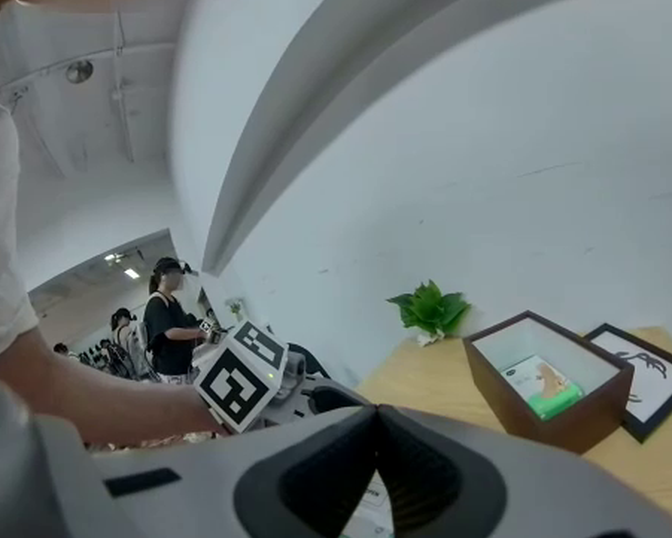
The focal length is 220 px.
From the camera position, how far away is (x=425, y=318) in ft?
1.576

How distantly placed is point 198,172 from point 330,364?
4.485 ft

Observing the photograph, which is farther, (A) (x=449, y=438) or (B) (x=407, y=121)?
(B) (x=407, y=121)

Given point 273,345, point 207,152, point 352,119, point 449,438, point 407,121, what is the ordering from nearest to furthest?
point 449,438
point 273,345
point 407,121
point 352,119
point 207,152

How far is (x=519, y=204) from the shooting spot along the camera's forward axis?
315mm

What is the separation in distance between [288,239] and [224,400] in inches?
33.92

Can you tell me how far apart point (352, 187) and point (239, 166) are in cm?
52.6

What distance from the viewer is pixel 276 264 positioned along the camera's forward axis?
118.4cm

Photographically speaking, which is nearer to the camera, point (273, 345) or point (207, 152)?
point (273, 345)

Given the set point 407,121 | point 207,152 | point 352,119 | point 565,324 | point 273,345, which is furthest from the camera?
point 207,152

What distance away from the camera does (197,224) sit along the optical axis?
70.37 inches

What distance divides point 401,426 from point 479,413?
30.1 centimetres

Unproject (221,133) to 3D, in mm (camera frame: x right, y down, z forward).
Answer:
(-462, -534, 810)

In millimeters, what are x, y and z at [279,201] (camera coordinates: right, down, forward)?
(-241, -283, 952)

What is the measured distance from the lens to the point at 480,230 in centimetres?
38.6

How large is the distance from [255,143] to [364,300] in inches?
26.11

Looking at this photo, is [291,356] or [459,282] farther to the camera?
[459,282]

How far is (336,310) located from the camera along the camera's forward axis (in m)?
0.891

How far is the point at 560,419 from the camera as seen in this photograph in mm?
111

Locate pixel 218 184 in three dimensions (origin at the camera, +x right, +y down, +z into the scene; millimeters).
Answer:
(-542, -391, 986)

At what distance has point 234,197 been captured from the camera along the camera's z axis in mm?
1133

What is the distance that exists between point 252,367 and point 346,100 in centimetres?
63.5

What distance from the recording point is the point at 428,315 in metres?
0.481
